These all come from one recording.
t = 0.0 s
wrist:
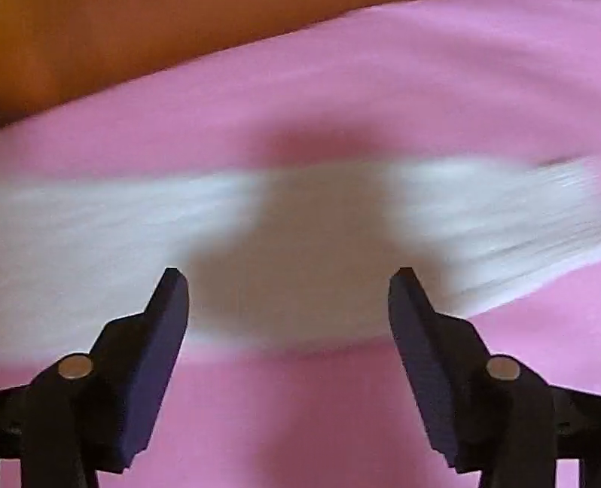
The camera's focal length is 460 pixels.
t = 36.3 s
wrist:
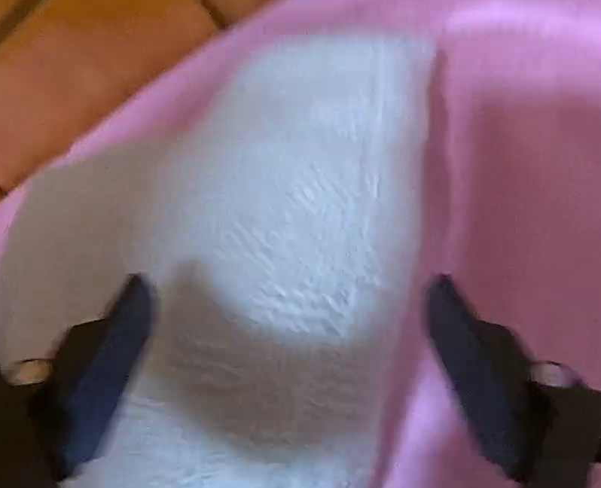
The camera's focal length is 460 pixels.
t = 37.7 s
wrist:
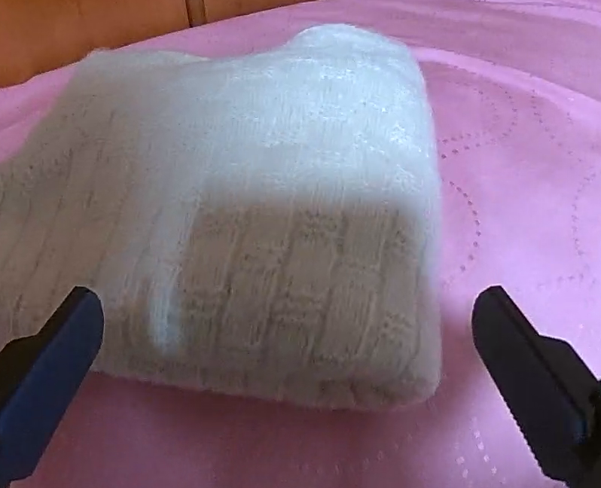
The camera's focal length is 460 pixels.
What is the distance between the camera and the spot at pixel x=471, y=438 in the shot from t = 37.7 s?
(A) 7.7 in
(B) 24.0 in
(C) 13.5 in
A
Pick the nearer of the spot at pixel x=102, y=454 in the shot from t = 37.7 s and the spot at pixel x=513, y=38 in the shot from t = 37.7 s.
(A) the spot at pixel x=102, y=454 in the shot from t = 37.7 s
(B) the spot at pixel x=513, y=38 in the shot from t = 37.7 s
A
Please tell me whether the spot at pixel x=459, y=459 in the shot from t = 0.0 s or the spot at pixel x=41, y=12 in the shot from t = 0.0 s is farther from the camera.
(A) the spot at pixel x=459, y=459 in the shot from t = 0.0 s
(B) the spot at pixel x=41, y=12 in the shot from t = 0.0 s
B
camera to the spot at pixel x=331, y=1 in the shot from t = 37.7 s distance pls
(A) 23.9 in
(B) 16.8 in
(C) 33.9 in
A
